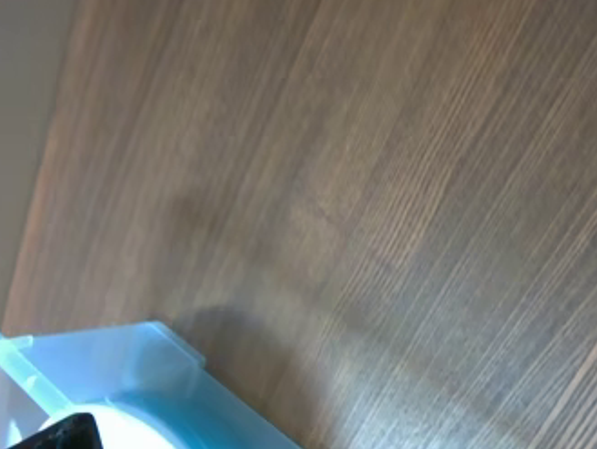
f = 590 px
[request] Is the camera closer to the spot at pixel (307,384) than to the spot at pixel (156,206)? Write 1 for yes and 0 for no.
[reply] 1
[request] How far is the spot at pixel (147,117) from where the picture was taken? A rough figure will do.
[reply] 0.51 m
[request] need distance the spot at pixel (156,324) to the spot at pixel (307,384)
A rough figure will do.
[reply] 0.15 m
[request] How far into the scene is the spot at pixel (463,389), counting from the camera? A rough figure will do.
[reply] 0.35 m
